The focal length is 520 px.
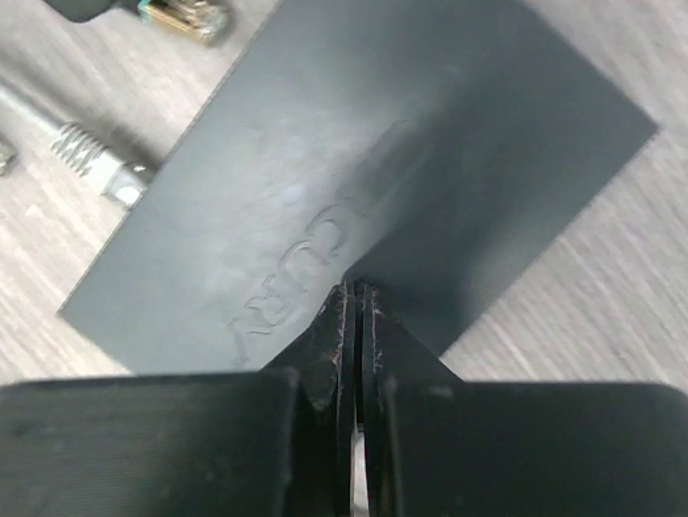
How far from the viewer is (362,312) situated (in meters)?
0.12

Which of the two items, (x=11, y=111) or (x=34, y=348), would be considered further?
(x=34, y=348)

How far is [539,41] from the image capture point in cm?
12.9

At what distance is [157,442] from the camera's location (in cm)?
3.3

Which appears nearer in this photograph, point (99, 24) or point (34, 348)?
point (99, 24)

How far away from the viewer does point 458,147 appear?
0.14 metres

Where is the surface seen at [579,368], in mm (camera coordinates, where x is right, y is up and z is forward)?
(82, -38, 176)

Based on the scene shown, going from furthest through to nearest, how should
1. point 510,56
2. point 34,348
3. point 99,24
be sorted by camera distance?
point 34,348 > point 99,24 > point 510,56

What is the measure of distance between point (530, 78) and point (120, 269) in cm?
13.0

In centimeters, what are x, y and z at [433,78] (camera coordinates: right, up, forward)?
(2.4, 4.8, 13.5)

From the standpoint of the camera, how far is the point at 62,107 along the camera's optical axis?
0.18m

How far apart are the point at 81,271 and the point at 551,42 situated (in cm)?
17.1

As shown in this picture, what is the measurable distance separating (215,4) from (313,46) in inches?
1.83

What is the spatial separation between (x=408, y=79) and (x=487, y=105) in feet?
0.07

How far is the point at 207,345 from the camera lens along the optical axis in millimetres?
163

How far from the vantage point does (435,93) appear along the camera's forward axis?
0.444 ft

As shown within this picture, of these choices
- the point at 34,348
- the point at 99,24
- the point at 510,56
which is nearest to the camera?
the point at 510,56

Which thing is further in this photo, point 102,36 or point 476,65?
point 102,36

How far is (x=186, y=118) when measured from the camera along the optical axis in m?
0.17

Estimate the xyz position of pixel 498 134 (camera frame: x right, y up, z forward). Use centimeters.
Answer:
(4.2, 3.3, 13.6)

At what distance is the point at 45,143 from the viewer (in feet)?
0.59

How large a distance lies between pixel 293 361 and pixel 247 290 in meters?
0.07

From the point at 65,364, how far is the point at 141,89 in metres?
0.11
